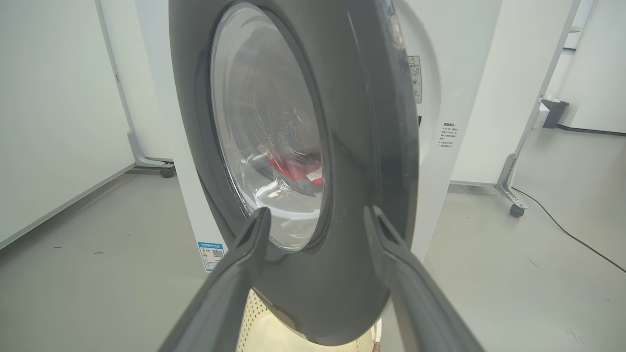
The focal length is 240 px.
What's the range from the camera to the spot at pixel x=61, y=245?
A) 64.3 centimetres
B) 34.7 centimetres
A) 64.3 centimetres
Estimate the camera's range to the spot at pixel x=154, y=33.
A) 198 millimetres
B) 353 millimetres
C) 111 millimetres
B) 353 millimetres
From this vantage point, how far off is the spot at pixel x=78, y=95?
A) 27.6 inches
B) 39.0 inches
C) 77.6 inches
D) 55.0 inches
A) 27.6 inches
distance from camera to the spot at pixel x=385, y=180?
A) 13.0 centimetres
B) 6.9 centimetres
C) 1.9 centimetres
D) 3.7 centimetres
A) 13.0 centimetres
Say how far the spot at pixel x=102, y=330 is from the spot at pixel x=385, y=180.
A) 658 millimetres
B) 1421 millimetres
A) 658 millimetres
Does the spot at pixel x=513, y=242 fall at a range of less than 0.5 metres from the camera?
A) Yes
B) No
B) No
